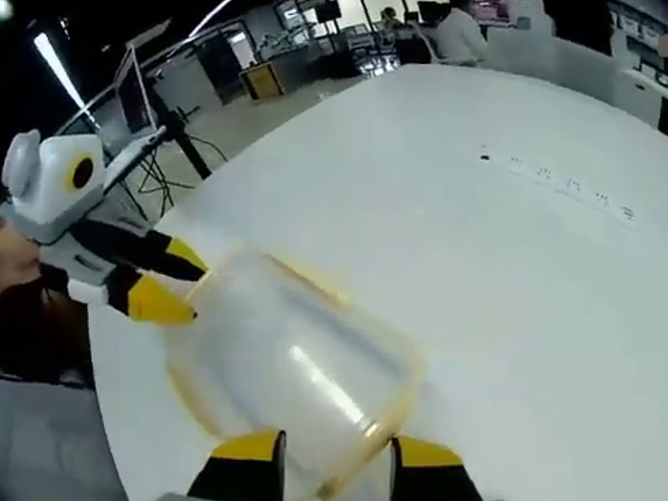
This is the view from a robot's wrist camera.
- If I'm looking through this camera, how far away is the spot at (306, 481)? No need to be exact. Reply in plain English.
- It's roughly 15 centimetres from the lens.
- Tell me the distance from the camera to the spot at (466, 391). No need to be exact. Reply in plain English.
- I'd say 16 centimetres.
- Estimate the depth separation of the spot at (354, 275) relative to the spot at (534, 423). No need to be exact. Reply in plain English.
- The spot at (354, 275) sits 13 centimetres further back.
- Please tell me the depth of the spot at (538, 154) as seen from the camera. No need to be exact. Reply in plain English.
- Roughly 32 centimetres.
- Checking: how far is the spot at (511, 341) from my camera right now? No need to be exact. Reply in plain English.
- It's 17 centimetres away.
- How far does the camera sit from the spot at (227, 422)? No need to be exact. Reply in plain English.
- Around 19 centimetres.
